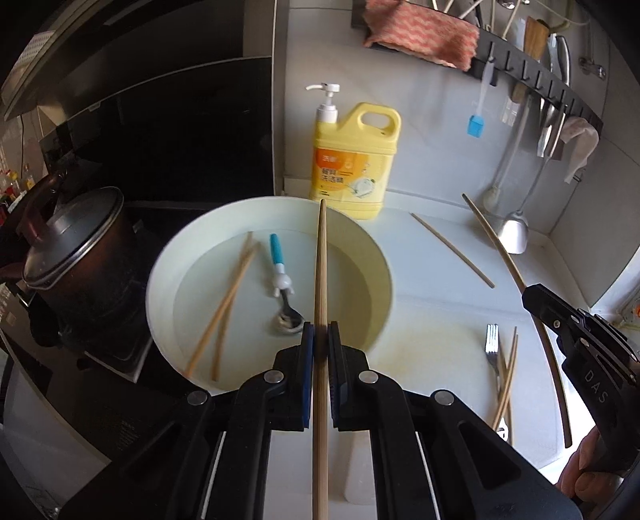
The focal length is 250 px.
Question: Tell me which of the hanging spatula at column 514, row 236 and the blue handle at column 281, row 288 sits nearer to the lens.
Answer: the blue handle

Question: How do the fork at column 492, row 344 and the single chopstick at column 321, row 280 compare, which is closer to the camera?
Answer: the single chopstick

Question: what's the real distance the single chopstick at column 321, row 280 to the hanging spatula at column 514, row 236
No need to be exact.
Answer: about 51cm

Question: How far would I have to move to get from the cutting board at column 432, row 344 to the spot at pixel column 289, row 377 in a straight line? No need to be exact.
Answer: about 27cm

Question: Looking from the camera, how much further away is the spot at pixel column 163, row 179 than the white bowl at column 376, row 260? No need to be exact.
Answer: about 12cm

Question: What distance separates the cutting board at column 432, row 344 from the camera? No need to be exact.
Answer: about 28cm

